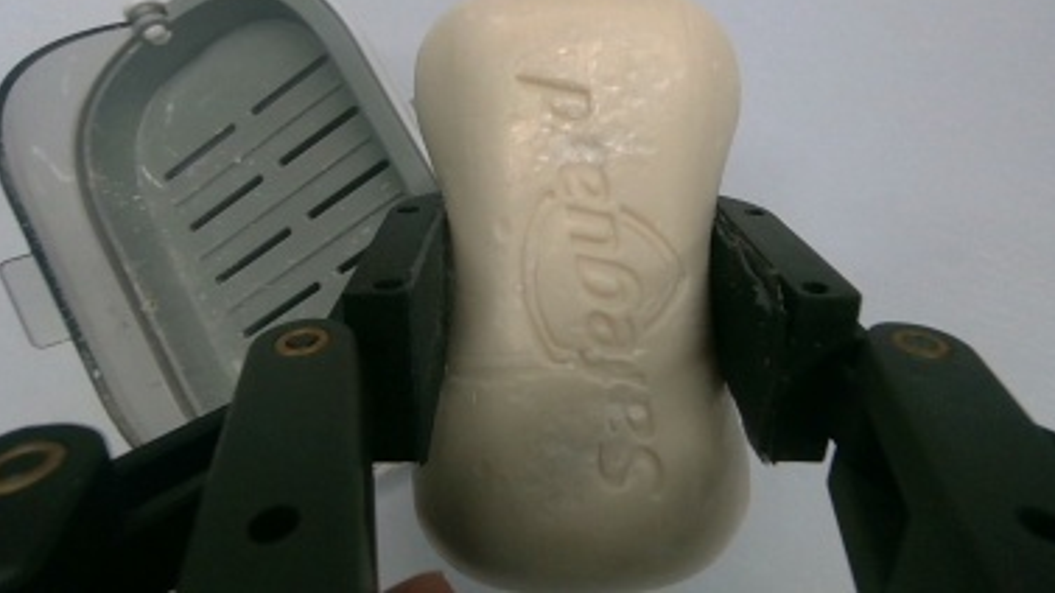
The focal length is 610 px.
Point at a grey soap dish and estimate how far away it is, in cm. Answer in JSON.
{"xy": [214, 163], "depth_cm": 15.9}
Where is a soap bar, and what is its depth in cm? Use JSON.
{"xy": [580, 485], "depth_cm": 7.9}
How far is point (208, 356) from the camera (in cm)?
15.4
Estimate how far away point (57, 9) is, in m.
0.192
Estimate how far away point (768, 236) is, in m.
0.090
